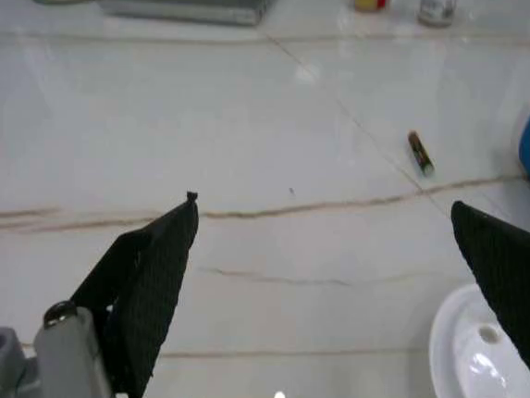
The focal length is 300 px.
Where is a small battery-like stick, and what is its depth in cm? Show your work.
Location: (420, 154)
Edges: (409, 132), (429, 172)
Apparent size = sqrt((429 - 409)**2 + (172 - 132)**2) = 45 px
Real size ~ 4.5 cm
Distance = focal length * real size / apparent size = 300 * 4.5 / 45 = 30.0 cm
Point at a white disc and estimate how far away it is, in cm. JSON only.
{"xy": [472, 354], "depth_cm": 19.5}
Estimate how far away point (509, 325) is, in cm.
9.1
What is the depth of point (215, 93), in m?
0.403
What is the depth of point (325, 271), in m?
0.236
